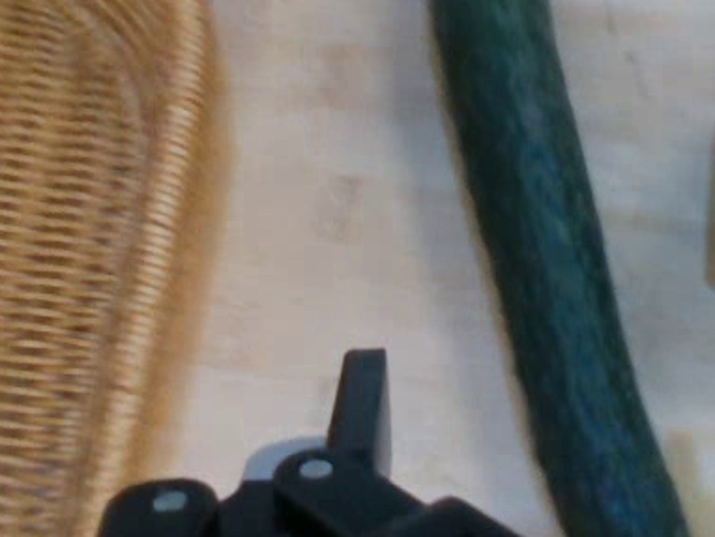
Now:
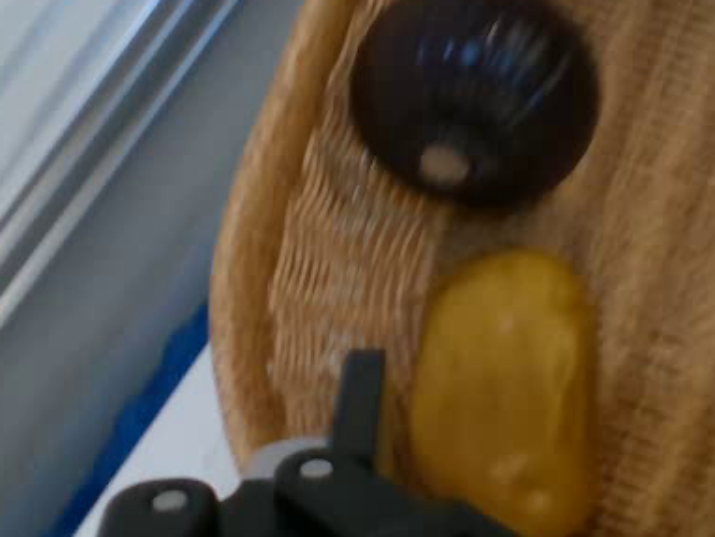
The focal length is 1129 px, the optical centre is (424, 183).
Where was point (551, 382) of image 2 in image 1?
out of view
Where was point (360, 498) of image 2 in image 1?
on the gripper
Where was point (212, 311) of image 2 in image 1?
out of view
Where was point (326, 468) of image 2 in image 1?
on the gripper
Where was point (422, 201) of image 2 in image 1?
out of view
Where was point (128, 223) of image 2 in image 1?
out of view
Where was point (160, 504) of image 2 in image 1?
on the gripper
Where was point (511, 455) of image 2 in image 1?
out of view
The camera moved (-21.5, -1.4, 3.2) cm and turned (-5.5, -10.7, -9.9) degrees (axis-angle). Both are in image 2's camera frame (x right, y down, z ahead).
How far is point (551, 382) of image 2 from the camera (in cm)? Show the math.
Same point in image 1: out of view, so can't triangulate
Estimated depth ~ 33.4 cm
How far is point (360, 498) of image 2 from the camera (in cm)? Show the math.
Same point in image 1: it moves with the camera, so can't triangulate
Estimated depth ~ 12.3 cm
